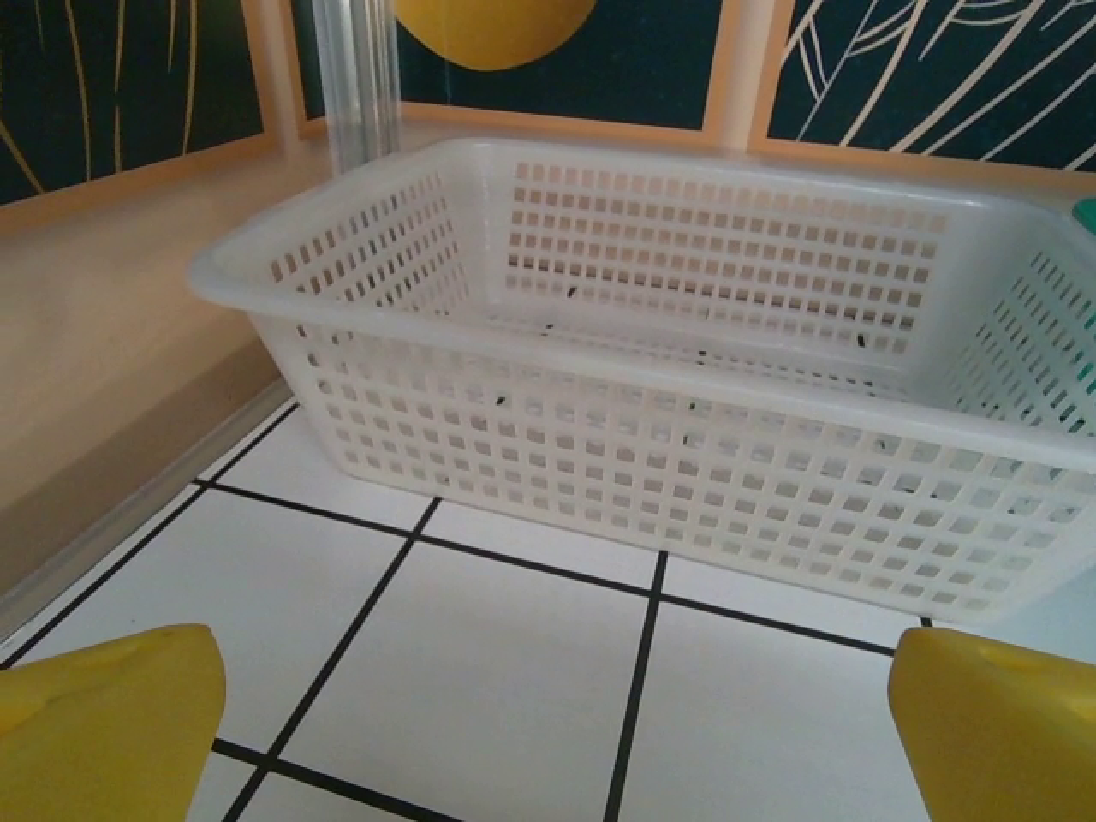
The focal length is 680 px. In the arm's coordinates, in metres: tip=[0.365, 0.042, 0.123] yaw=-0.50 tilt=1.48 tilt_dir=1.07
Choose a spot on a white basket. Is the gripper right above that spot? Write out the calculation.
White basket: pixel (685, 394)
Spot straight below the gripper: below the image
Gap right in the image ≈ 0.037 m
Gap up in the image ≈ 0.102 m
Image right, in the arm's axes = (cos(yaw), sin(yaw)) = (cos(-0.50), sin(-0.50)) = (0.878, -0.479)
Image up, in the arm's axes = (-sin(yaw), cos(yaw)) = (0.479, 0.878)
Move = gap right × image right + gap up × image up = 0.037 × (0.878, -0.479) + 0.102 × (0.479, 0.878) = (0.081, 0.072) m
New position = tip + move = (0.365, 0.042) + (0.081, 0.072) = (0.446, 0.114) m
Distance to move = √(0.081² + 0.072²) = 0.108 m
Lined up (within 0.02 m)? 0.108 ≥ 0.02, so no
